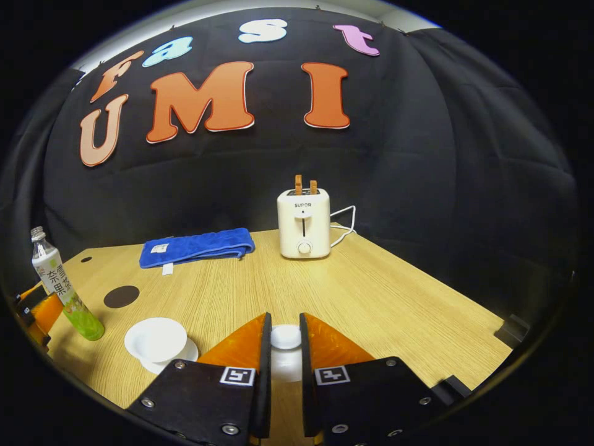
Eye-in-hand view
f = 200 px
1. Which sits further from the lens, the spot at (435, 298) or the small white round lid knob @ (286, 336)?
The farther one is the spot at (435, 298).
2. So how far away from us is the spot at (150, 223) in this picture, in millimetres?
The depth is 599 mm.
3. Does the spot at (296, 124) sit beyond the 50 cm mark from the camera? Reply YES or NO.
YES
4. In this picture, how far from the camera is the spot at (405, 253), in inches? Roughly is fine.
The spot at (405, 253) sits about 31 in away.
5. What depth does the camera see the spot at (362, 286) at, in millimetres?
Approximately 359 mm.
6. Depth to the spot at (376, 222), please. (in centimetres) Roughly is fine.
Somewhere near 82 cm.
